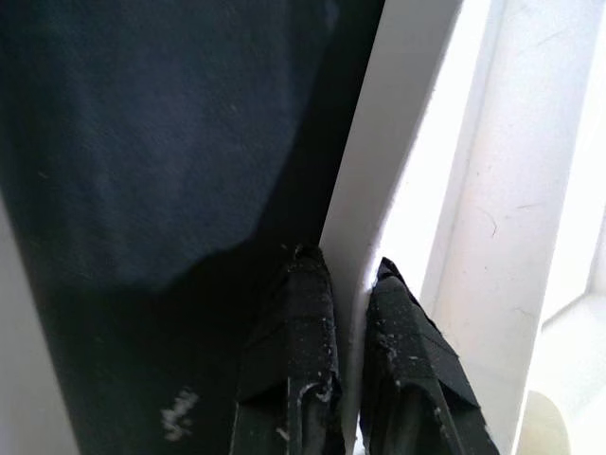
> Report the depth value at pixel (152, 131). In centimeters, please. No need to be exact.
Close to 9 centimeters.
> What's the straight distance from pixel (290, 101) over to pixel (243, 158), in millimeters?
I get 20 millimeters.
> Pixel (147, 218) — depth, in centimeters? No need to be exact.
Approximately 8 centimeters.
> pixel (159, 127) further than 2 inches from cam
Yes
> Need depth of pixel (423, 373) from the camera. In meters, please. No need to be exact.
Roughly 0.07 meters.
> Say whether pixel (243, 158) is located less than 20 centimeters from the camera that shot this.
Yes
